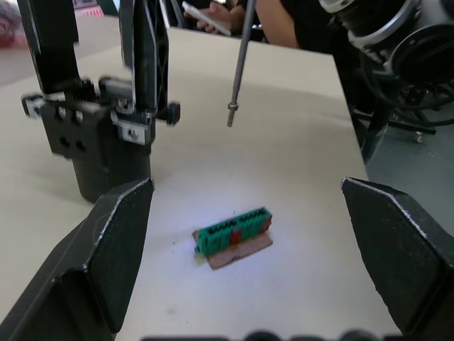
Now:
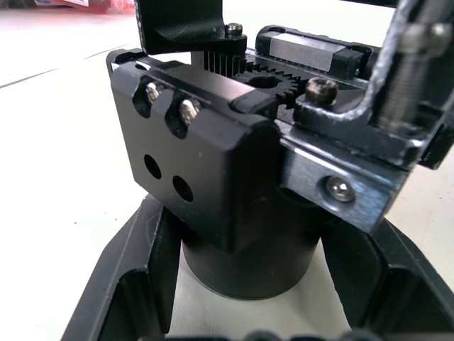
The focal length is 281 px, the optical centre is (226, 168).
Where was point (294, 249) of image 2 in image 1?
[125, 173]
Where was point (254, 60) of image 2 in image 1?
[99, 94]
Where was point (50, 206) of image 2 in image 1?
out of view
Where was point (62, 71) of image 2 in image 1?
out of view
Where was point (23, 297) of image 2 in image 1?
out of view
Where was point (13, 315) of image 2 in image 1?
out of view
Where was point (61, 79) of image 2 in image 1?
out of view
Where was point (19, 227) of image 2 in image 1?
out of view
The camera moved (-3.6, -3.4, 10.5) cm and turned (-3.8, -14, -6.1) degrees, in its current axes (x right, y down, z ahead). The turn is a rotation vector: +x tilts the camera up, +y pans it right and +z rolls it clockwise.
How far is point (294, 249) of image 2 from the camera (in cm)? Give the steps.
In image 1: (125, 173)
Lens distortion: small
With the camera's turn undone = (125, 173) rotated by (3.8, 14, 6.1) degrees = (198, 148)
Shift in y = 148 - 249 = -101 px
Pixels from centre = 148 - 168 = -20 px
Depth = (focal length · move down - pixels from centre · move ahead) / shift = (281 · (-3.4) - (-20) · 10.5) / (-101) = (-955.4 - (-210)) / (-101) = -745.4 / (-101) = 7.4 cm
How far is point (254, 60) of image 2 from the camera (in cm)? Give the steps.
In image 1: (99, 94)
Lens distortion: small
With the camera's turn undone = (99, 94) rotated by (3.8, 14, 6.1) degrees = (182, 71)
Shift in x = 182 - 254 = -72 px
Pixels from centre = 182 - 226 = -44 px
Depth = (focal length · move right - pixels from centre · move ahead) / shift = (281 · (-3.6) - (-44) · 10.5) / (-72) = (-1011.6 - (-462)) / (-72) = -549.6 / (-72) = 7.6 cm
